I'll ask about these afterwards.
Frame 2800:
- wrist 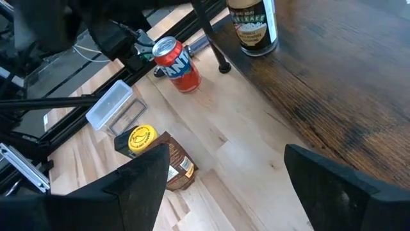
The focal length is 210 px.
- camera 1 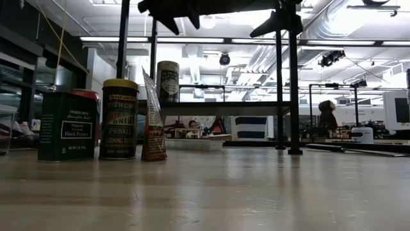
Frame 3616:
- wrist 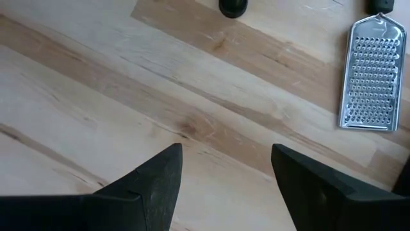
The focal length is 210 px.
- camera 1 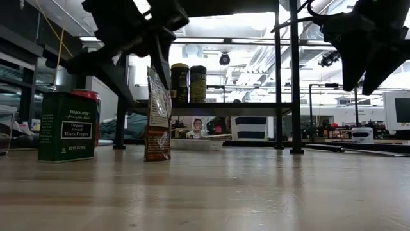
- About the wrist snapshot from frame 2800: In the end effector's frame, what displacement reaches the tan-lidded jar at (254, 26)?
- Right by 5.0 centimeters, up by 7.1 centimeters, forward by 20.6 centimeters
